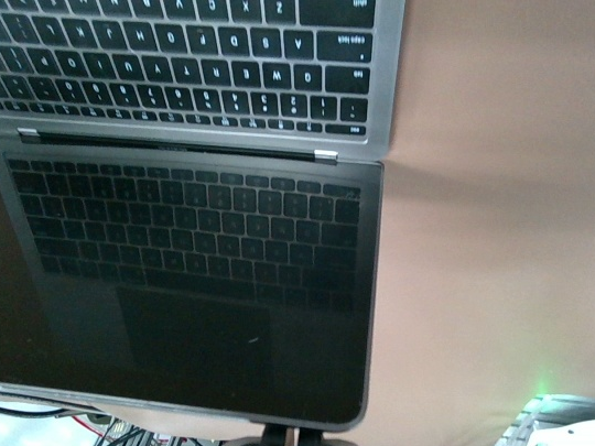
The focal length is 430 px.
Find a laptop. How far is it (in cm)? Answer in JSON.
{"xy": [184, 149], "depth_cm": 30.3}
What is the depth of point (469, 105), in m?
0.263
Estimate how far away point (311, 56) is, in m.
0.247
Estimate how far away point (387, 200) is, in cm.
32.3
